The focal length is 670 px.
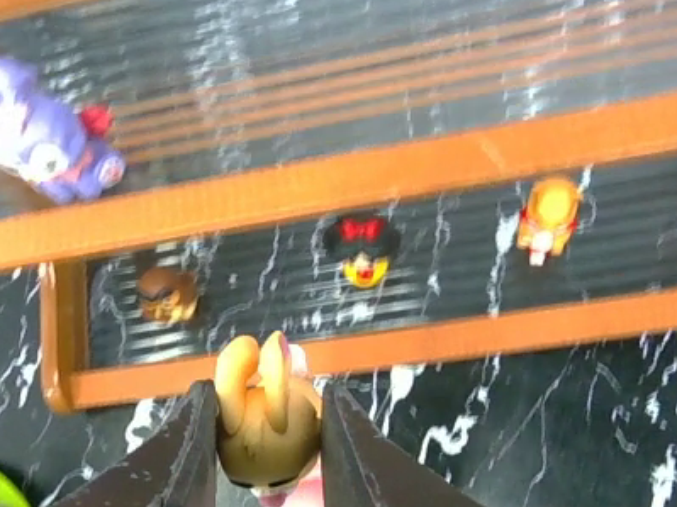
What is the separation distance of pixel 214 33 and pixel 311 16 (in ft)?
0.144

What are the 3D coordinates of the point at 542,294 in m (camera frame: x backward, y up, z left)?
(-0.388, -0.024, -0.115)

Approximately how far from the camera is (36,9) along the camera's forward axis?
304mm

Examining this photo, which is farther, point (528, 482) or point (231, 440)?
point (528, 482)

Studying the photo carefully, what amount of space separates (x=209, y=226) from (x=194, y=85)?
80 millimetres

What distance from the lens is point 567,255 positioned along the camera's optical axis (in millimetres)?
393

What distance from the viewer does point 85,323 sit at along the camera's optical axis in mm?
411

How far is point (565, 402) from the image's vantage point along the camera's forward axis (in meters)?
0.369

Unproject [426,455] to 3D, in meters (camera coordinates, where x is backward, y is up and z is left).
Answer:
(-0.368, -0.113, -0.049)

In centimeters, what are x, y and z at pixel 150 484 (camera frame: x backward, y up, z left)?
(-8.4, -3.1, 2.5)

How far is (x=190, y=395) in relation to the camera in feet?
0.426

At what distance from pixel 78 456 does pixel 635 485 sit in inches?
12.53

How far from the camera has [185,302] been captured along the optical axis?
36.7cm

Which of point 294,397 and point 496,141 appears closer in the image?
point 294,397

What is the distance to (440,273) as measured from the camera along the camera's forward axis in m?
0.399

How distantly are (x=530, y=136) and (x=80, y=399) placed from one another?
0.284 metres

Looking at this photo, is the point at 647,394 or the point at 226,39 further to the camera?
the point at 647,394

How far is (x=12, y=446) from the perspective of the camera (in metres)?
0.397

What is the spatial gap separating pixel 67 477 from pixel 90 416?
4.0 centimetres

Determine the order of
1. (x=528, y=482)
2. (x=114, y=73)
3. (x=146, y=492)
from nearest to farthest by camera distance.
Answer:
(x=146, y=492) → (x=114, y=73) → (x=528, y=482)

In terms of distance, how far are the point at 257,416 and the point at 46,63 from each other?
24.6cm

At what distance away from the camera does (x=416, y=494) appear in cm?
8.3

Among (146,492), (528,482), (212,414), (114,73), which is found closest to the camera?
(146,492)
